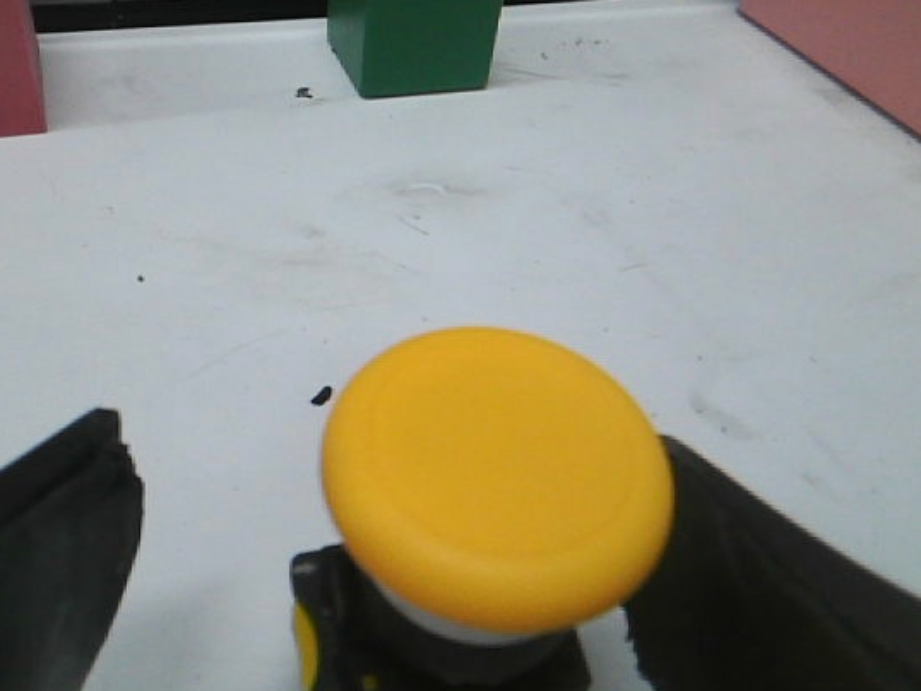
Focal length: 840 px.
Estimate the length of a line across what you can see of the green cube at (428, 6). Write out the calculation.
Physical span ≈ 6.3 cm
Endpoints: (329, 6), (500, 6)
Span in pixels = 500 - 329 = 171 px
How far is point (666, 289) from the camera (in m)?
0.232
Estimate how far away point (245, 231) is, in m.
0.233
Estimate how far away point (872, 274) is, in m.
0.247
